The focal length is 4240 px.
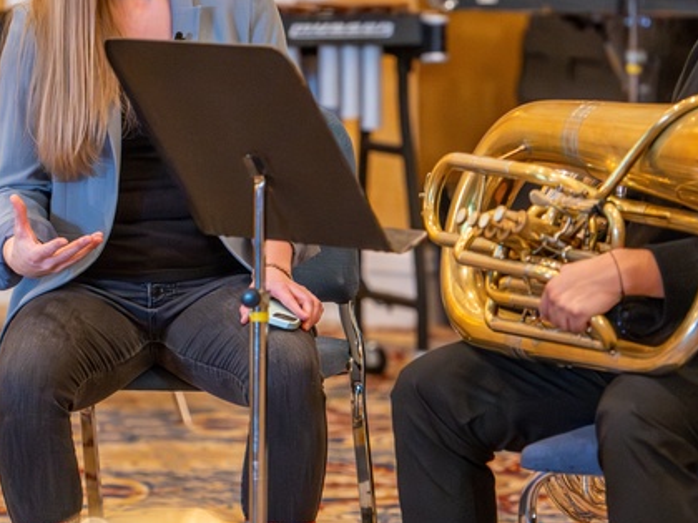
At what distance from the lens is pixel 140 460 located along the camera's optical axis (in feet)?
35.5

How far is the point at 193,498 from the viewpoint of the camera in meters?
9.84

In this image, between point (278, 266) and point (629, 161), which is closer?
point (629, 161)

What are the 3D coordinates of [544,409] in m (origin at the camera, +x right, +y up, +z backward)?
(0.30, -0.23, -6.61)

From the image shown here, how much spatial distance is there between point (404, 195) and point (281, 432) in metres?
7.95

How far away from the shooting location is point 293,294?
275 inches

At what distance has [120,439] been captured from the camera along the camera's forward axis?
11445mm

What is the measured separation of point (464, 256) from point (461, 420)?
0.34m

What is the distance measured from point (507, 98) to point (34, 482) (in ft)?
28.4

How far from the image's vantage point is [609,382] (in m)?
6.56

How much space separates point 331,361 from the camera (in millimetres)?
7589

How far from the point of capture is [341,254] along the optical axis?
7.86m

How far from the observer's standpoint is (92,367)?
23.1 feet

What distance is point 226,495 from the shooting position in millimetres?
9885

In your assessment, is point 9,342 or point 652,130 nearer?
point 652,130

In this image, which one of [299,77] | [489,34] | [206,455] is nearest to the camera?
[299,77]

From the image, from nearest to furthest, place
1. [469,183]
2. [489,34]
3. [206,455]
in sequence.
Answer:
[469,183] → [206,455] → [489,34]

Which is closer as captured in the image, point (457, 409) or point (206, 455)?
point (457, 409)

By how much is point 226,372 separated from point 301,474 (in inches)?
8.2

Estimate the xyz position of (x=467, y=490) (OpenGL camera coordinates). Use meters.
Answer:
(0.19, -0.36, -6.66)

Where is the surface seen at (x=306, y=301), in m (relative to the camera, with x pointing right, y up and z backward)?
(-0.07, -0.07, -6.99)

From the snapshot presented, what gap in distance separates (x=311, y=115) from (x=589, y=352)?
2.31 feet

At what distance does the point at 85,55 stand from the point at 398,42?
16.5ft
